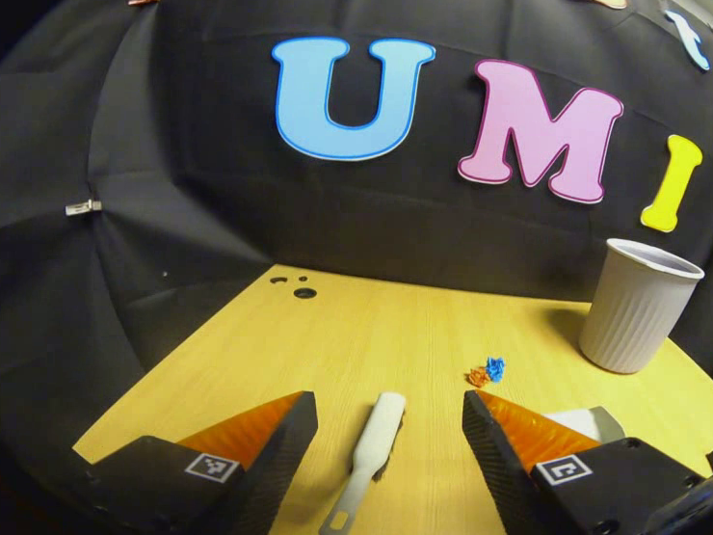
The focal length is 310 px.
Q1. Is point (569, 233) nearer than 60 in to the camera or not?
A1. Yes

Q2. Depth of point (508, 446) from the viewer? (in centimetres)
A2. The depth is 8.6 cm.

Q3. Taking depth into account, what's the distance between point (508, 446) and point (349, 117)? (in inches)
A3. My estimate is 25.5 in.

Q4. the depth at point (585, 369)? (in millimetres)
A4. 423 mm from the camera.

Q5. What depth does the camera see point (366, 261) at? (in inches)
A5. That's 29.1 in.

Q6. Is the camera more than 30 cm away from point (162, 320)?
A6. Yes

